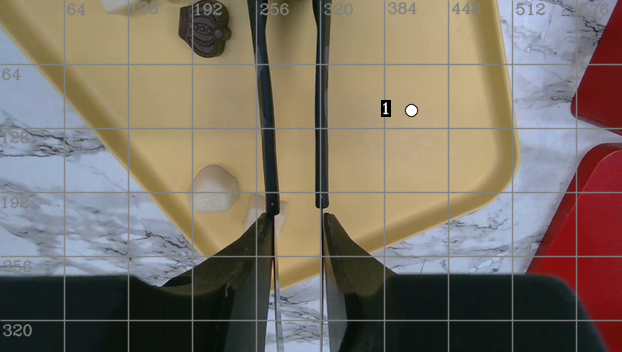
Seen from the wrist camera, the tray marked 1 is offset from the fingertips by 6.7 cm to the right.
